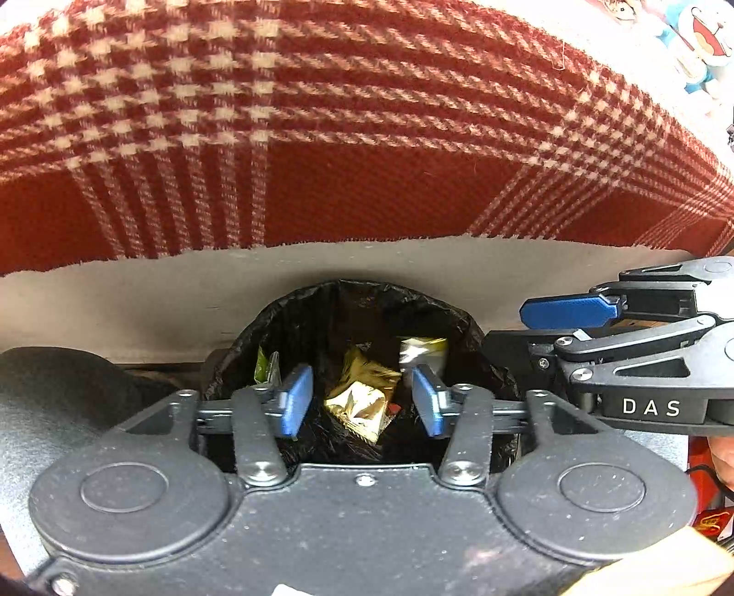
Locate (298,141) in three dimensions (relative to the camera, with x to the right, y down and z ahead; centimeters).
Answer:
(-2.5, -5.5, 11.8)

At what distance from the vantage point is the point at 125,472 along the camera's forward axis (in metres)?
0.043

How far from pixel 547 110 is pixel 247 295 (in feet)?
1.037

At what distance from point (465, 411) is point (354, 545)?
48 mm

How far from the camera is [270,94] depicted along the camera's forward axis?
9.6 centimetres

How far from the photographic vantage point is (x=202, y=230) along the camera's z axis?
0.498 ft

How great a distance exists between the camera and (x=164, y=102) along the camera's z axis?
8.5cm

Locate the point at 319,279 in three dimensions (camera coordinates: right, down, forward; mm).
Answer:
(-45, -9, 338)

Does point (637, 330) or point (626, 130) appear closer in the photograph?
point (637, 330)

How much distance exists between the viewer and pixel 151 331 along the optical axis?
396mm

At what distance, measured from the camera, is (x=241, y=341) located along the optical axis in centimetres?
27.2

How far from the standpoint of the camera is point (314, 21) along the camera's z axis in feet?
0.245

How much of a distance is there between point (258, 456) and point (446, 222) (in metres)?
0.164

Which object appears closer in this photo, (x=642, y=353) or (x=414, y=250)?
(x=642, y=353)

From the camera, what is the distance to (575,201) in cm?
18.5

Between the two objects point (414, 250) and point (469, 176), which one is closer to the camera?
point (469, 176)

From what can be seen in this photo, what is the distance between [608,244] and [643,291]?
14.0cm
